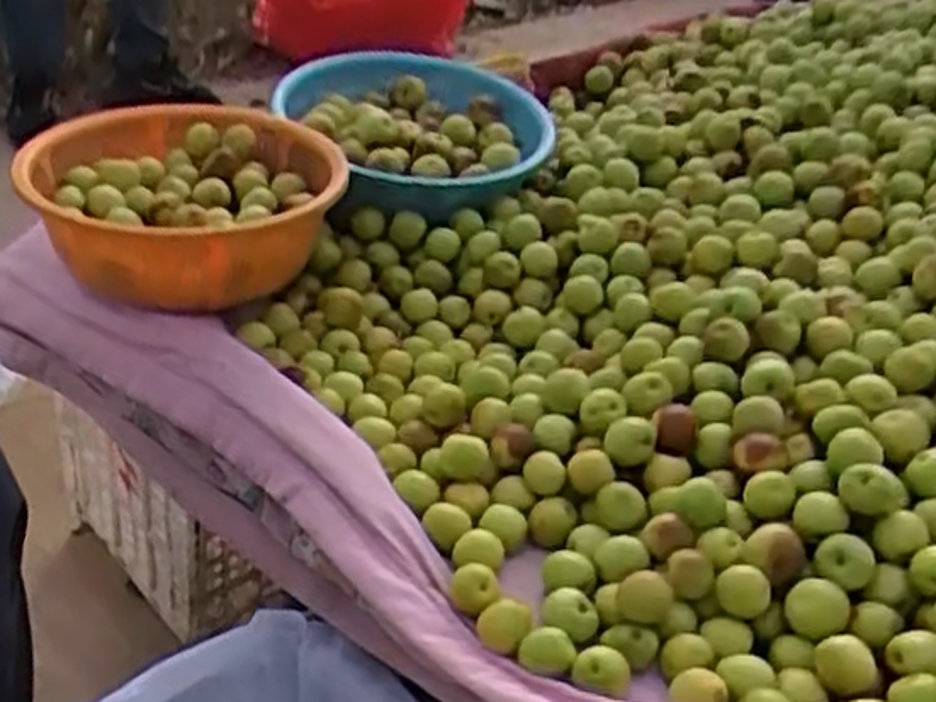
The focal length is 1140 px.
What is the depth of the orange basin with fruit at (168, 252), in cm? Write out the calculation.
Edge pixels: (12, 187), (348, 187)
True size: about 27.7 cm
Apparent size = 348 - 12 = 336 px
Distance from the camera = focal length * true size / apparent size = 1140 * 27.7 / 336 = 94.0 cm
